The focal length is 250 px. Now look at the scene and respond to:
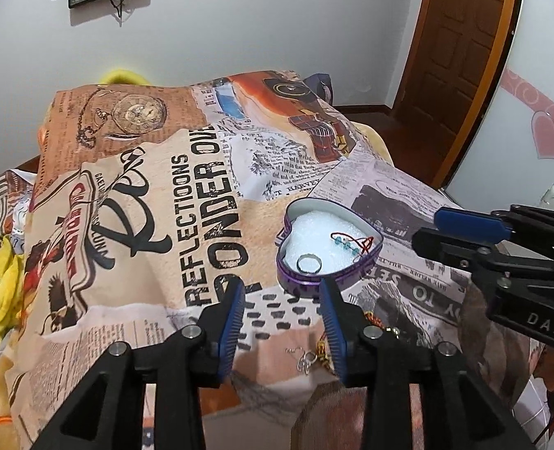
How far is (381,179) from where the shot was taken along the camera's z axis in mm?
336

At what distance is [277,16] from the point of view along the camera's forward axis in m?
1.06

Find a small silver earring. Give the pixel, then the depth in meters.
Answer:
[305, 361], 0.177 meters

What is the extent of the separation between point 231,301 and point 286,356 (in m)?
0.11

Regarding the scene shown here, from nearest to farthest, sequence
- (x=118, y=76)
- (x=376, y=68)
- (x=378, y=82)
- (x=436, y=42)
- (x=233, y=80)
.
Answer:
(x=233, y=80)
(x=118, y=76)
(x=436, y=42)
(x=376, y=68)
(x=378, y=82)

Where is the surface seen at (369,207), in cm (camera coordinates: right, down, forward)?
(11.4, -2.1, 29.6)

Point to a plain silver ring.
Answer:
(308, 263)

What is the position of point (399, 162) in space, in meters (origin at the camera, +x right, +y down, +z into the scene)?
(0.818, -0.417, 1.522)

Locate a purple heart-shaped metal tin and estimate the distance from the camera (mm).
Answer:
(330, 246), 233 mm

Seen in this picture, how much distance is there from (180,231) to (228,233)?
0.05m

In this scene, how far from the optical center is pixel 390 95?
1.87 m

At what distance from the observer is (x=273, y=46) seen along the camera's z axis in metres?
1.21

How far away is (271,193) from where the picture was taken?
31.3 cm

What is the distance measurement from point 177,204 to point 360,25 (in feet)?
5.97

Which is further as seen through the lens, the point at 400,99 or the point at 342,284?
the point at 400,99

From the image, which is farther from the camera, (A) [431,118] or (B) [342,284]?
(A) [431,118]

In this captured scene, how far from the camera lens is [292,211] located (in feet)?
0.84

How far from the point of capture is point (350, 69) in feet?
5.09

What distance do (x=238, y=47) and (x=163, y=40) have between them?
1.366ft

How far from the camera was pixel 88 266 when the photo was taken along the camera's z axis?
190 mm

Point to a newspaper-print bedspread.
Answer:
[151, 219]
